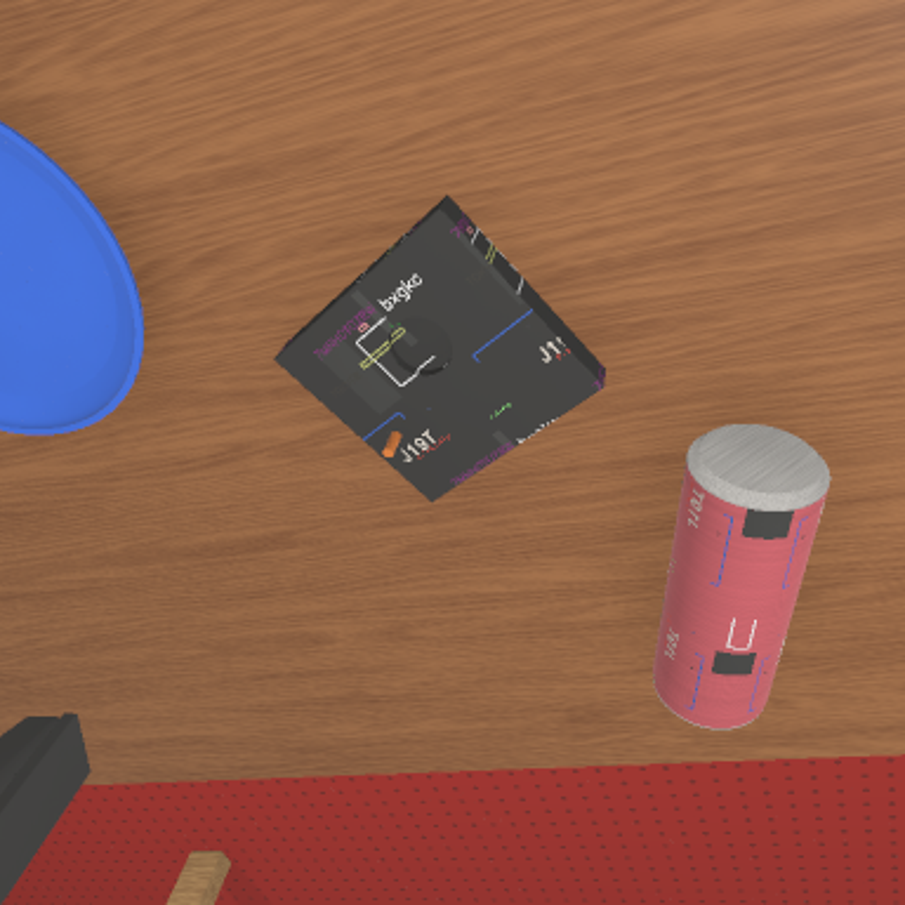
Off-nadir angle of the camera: 37°
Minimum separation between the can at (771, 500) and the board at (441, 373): 4 centimeters
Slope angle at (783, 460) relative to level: 90°
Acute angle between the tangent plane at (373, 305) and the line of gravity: 90°
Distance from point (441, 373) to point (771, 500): 13 centimeters
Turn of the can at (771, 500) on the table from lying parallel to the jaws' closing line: 90°
